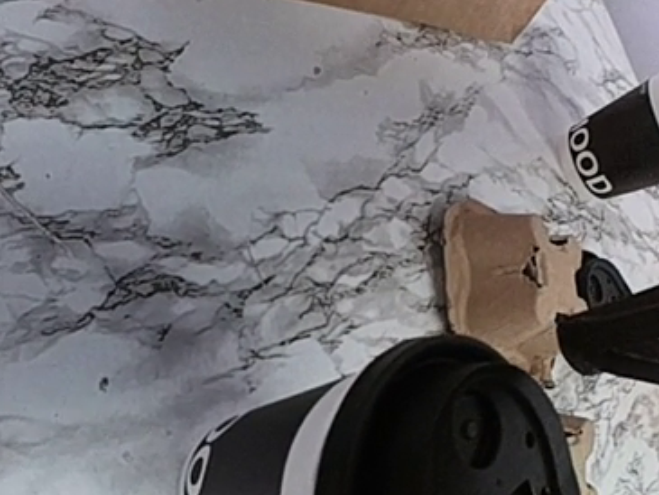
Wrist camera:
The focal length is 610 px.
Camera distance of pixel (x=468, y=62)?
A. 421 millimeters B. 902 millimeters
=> A. 421 millimeters
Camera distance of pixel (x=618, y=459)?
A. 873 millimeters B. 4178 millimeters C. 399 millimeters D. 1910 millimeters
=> C. 399 millimeters
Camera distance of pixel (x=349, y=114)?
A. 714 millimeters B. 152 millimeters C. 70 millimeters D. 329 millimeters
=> D. 329 millimeters
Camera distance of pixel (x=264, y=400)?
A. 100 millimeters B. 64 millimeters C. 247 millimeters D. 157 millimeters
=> C. 247 millimeters
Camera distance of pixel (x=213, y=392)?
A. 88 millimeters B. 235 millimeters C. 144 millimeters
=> B. 235 millimeters
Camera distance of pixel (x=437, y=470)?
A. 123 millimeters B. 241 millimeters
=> A. 123 millimeters
